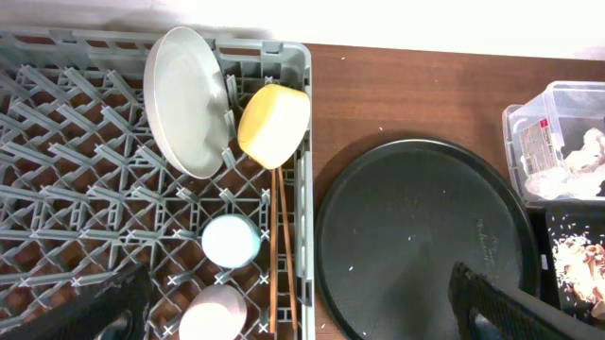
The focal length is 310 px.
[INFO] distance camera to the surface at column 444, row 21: 0.514 m.
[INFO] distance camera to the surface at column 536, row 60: 0.609 m.
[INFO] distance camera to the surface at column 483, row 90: 0.578 m.
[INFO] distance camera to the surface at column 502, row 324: 0.073 m.
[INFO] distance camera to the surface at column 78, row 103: 0.481 m.
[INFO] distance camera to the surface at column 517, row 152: 0.530 m.
